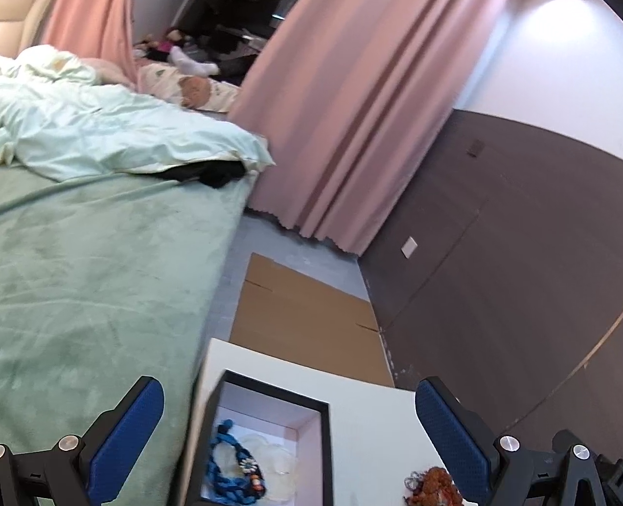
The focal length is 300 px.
Range to the spot at (x=135, y=276)? Give it in inches. Roughly is fine. Don't use digits.
thirteen inches
How far into the scene is the white counter at (x=364, y=435), counting from the camera? Give it in inches. Roughly is fine. Don't use digits.
twelve inches
How far back from the lens is the black square cardboard box at (x=259, y=459)? Give it in inches. Roughly is fine. Don't use digits.
nine inches
Pick the farther one: the spot at (x=517, y=362) or the spot at (x=105, y=395).
the spot at (x=517, y=362)
